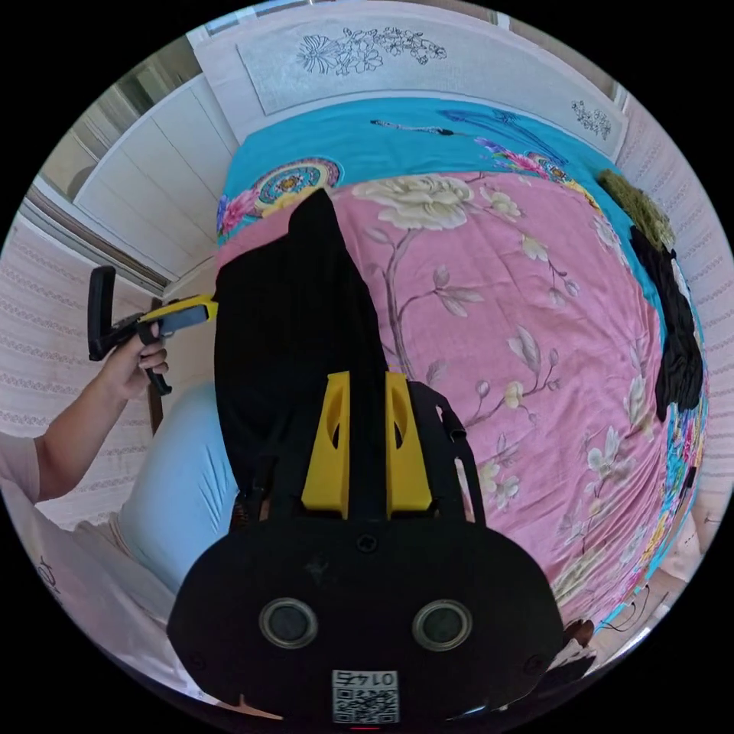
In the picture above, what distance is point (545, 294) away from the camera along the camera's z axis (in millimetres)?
230

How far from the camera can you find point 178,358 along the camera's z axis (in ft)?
3.343

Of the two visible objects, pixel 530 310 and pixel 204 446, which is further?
pixel 204 446

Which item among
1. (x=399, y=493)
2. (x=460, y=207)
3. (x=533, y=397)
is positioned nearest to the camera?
(x=399, y=493)

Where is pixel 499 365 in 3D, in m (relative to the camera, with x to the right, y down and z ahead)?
(0.153, -0.012, 0.222)

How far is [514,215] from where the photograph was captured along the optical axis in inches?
9.93

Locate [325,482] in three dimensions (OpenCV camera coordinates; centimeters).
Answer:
(-1.4, 3.5, 6.4)

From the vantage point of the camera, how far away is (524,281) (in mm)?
235

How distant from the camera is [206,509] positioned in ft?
0.854

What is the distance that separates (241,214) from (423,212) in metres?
0.346

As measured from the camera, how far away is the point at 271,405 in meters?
0.230

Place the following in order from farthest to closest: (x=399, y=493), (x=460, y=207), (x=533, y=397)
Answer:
1. (x=460, y=207)
2. (x=533, y=397)
3. (x=399, y=493)

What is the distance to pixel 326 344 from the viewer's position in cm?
23.0

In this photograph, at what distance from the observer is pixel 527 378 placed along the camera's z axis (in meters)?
0.218

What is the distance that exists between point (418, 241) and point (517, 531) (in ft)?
1.386

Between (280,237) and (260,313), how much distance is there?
123 mm

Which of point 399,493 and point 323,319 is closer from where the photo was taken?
point 399,493

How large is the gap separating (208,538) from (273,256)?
48.7cm

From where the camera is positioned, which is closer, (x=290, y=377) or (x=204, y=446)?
(x=290, y=377)

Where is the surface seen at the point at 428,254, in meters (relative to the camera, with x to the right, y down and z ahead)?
(0.078, -0.159, 0.248)

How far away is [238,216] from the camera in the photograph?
0.307 m

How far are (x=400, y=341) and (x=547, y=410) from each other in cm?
21.2

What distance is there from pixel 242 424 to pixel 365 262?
0.252 metres
